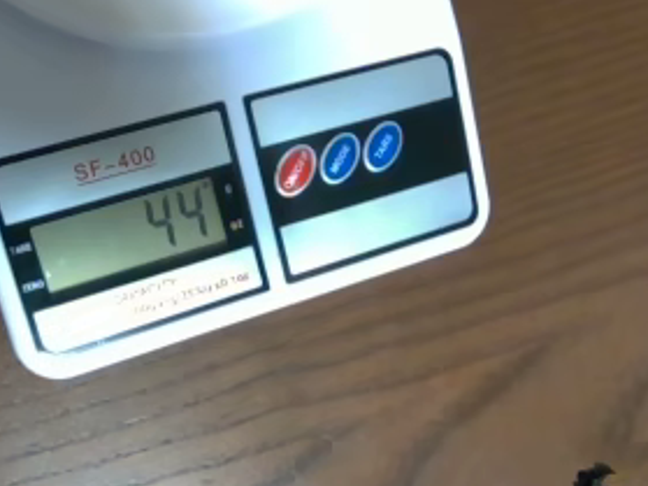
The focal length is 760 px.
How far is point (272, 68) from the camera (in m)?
0.213
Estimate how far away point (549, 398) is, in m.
0.264
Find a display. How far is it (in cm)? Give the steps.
Location: (161, 226)
Endpoints: (40, 260), (218, 209)
Size in pixels = sqrt((218 - 40)^2 + (260 - 209)^2) = 185 px
Physical size: about 5.1 cm
Depth = focal length * physical size / size in pixels = 760 * 5.1 / 185 = 21.0 cm
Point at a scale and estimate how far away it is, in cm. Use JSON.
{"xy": [207, 112], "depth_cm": 20.9}
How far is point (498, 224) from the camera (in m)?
0.259
